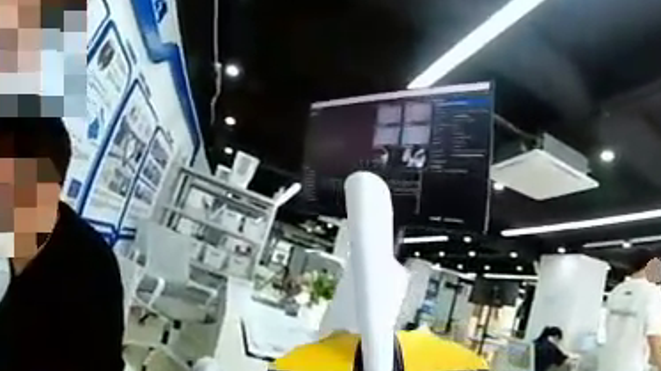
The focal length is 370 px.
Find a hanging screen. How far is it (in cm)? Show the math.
Location: (397, 151)
Edge pixels: (395, 221), (400, 92)
Size in the image = √((400 - 395)² + (221 - 92)²) = 129 px
True size ≈ 33.3 cm
Distance = focal length · true size / size in the image = 370 · 33.3 / 129 = 95.5 cm
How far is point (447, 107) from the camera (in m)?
0.877
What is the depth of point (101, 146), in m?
1.932
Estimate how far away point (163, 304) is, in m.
2.125
